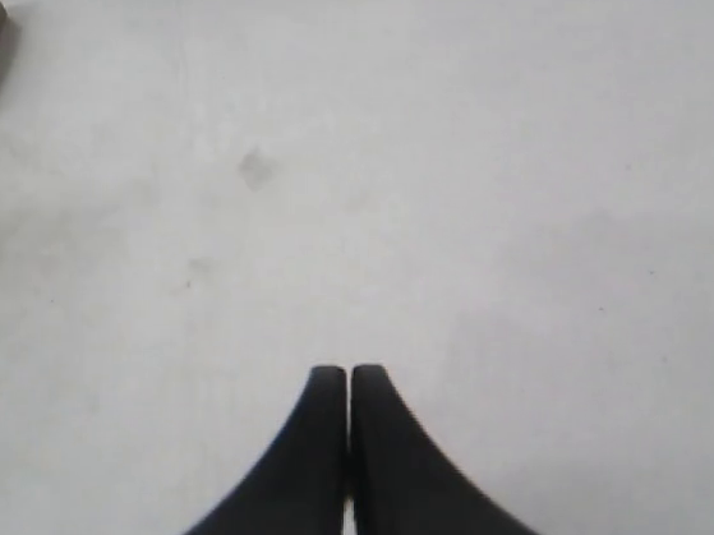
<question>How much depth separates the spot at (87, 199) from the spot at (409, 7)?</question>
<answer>6.1cm more distance.</answer>
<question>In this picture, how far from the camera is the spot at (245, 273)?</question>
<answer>Roughly 27.0cm.</answer>
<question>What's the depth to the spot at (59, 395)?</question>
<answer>That's 24.8cm.</answer>
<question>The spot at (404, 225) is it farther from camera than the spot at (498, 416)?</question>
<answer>Yes</answer>
